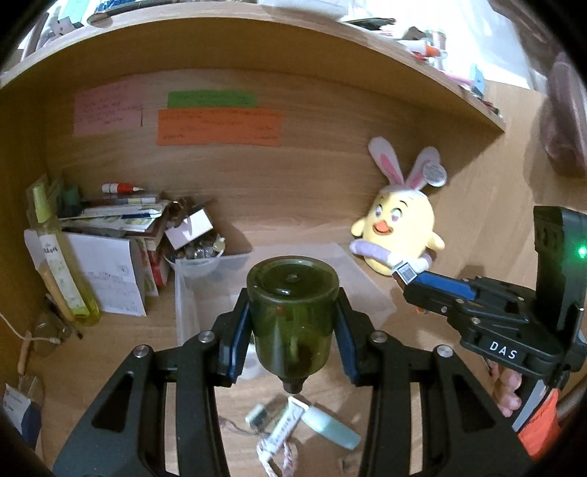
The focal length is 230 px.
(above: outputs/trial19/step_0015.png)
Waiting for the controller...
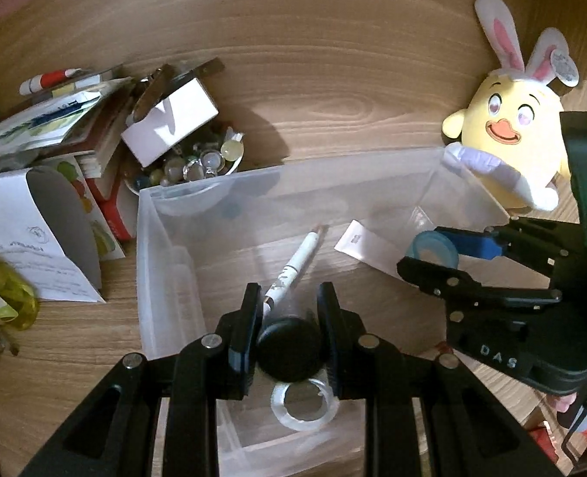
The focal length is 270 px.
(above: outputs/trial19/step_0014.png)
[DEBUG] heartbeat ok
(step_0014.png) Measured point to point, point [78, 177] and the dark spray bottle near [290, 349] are 17.2 centimetres apart.
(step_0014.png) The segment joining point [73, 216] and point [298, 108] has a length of 23.5 centimetres.
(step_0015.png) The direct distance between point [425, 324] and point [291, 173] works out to 36.4 centimetres.
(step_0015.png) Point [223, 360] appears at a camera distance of 6.8 centimetres.
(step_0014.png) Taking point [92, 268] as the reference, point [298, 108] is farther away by 10.0 centimetres.
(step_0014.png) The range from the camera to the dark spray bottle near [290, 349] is 9.0 centimetres.
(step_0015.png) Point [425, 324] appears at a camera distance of 32.7 centimetres.
